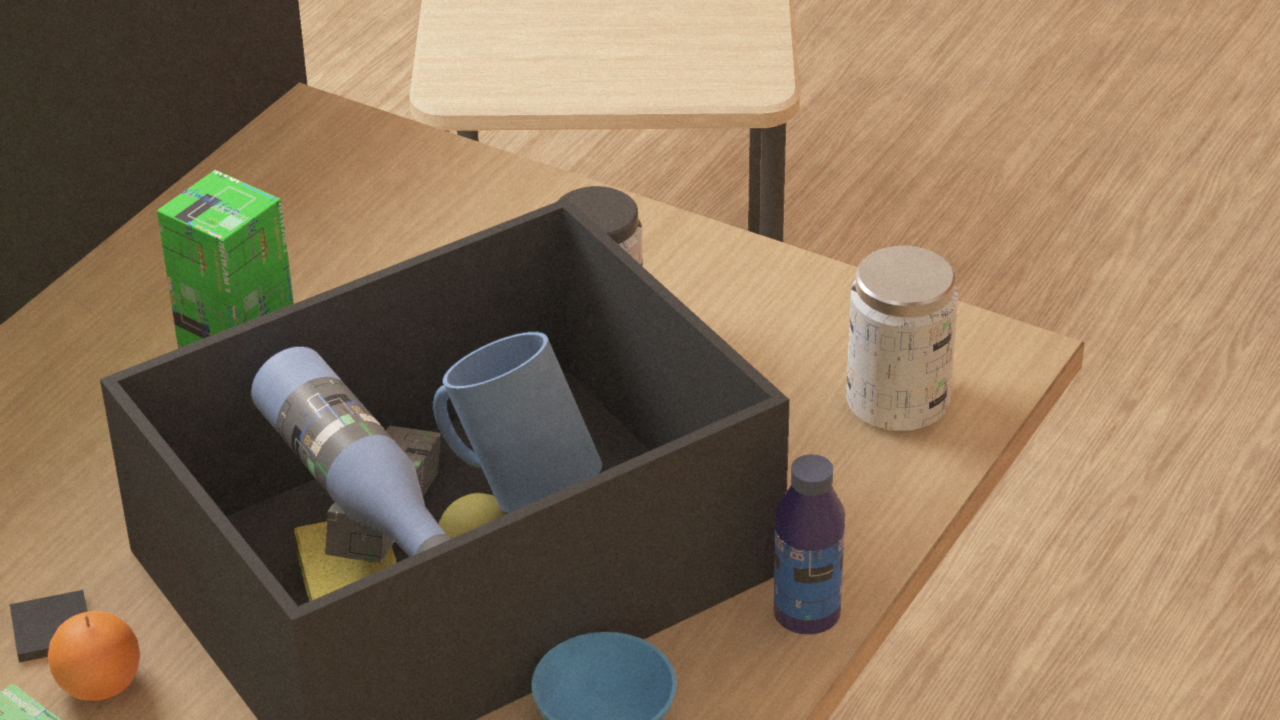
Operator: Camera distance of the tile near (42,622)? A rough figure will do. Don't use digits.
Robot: One hundred ninety-nine centimetres.
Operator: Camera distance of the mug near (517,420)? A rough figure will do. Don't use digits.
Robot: One hundred ninety-four centimetres.
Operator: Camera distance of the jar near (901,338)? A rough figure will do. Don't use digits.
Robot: Two hundred nine centimetres.
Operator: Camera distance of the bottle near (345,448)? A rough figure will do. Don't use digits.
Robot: One hundred ninety-one centimetres.
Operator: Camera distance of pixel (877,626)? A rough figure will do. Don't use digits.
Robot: One hundred ninety-nine centimetres.
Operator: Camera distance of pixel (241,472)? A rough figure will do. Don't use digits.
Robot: Two hundred seven centimetres.
